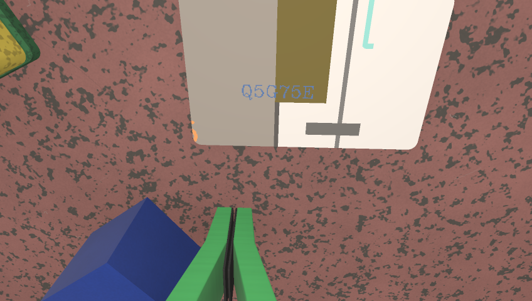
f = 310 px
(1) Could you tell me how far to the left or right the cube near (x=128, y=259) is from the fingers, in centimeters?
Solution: left: 3.5 centimeters
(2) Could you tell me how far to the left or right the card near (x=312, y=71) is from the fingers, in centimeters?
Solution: right: 3.0 centimeters
